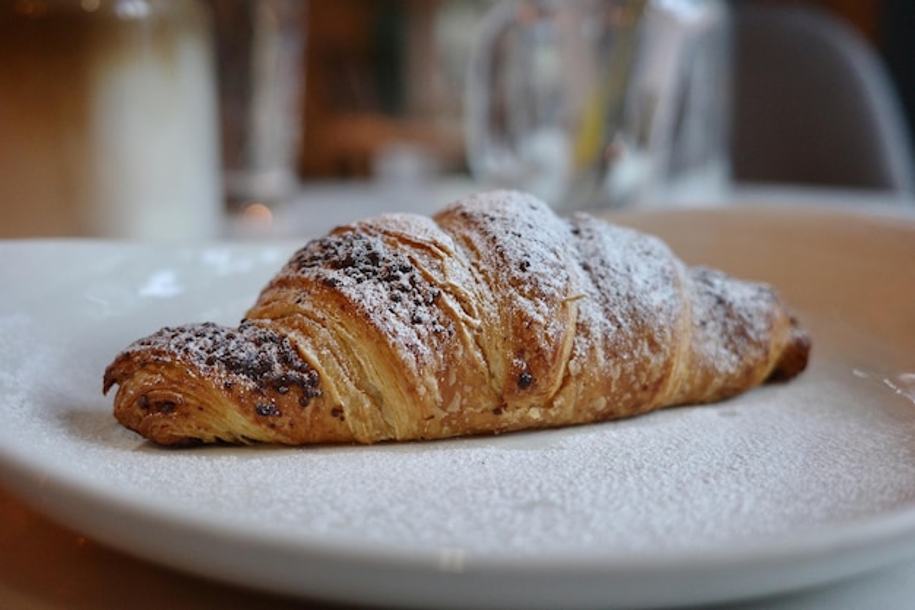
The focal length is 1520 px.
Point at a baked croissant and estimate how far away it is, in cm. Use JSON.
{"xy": [461, 332], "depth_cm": 33.0}
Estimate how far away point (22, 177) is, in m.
0.472
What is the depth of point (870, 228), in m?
0.439
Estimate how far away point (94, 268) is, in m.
0.374
